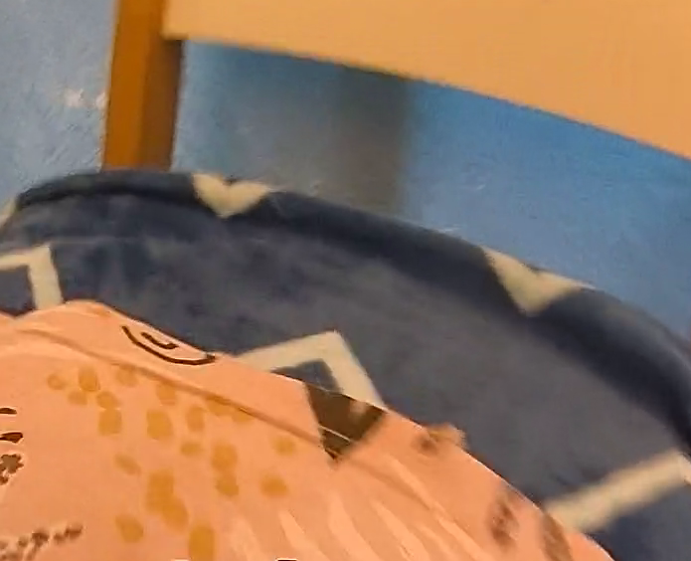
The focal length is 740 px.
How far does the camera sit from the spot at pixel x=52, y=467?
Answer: It's roughly 0.195 m from the lens.
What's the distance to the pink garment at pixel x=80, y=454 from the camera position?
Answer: Estimated at 0.202 m.
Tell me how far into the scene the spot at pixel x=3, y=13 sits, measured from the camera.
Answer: Roughly 0.454 m.
